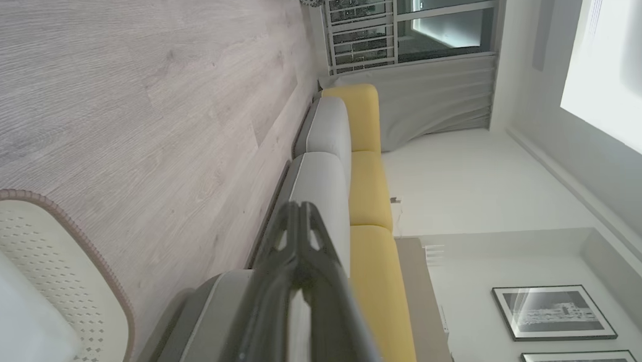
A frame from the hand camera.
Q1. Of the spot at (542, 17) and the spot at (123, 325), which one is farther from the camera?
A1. It would be the spot at (542, 17).

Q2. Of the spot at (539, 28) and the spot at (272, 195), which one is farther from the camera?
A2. It would be the spot at (539, 28).

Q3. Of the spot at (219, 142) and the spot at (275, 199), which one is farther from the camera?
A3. It would be the spot at (275, 199).

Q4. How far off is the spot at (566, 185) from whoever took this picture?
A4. It's 2.79 m away.

